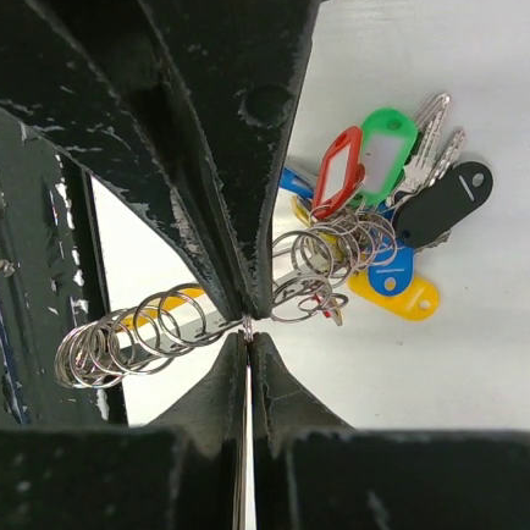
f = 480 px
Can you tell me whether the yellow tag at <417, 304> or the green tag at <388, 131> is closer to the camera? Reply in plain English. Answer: For the yellow tag at <417, 304> versus the green tag at <388, 131>, closer to the camera is the green tag.
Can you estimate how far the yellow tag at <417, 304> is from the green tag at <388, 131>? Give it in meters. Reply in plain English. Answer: The Euclidean distance from the green tag at <388, 131> to the yellow tag at <417, 304> measures 0.087 meters.
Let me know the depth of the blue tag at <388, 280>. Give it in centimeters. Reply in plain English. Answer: Looking through the camera, the blue tag at <388, 280> is about 22.4 centimeters away.
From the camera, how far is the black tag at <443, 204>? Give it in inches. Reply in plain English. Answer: In camera coordinates, the black tag at <443, 204> has a depth of 8.3 inches.
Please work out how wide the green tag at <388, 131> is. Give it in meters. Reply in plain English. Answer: Edge to edge, the green tag at <388, 131> spans 0.019 meters.
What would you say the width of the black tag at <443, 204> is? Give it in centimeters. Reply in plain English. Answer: To grasp the black tag at <443, 204>, the gripper must open about 2.0 centimeters.
